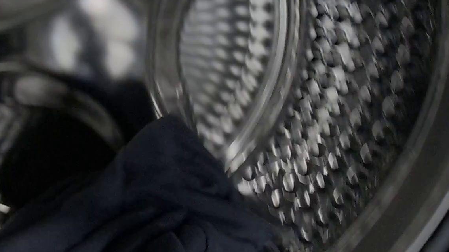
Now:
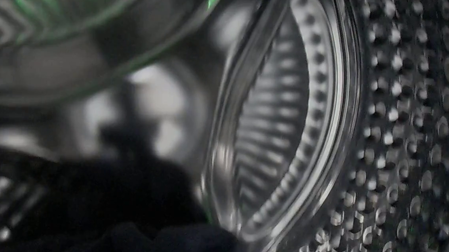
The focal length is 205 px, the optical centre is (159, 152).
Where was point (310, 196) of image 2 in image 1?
[262, 118]
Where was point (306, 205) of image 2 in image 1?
[259, 126]
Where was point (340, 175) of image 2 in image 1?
[288, 96]
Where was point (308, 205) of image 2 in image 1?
[262, 127]
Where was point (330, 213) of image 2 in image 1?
[280, 130]
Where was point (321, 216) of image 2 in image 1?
[272, 134]
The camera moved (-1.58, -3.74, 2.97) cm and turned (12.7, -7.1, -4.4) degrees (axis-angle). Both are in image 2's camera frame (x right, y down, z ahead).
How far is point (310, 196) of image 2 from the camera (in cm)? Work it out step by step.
Same point in image 1: (262, 118)
Lens distortion: too large to triangulate
Depth ≈ 22.8 cm
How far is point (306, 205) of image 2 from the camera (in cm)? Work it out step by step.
Same point in image 1: (259, 126)
Lens distortion: too large to triangulate
Depth ≈ 22.8 cm
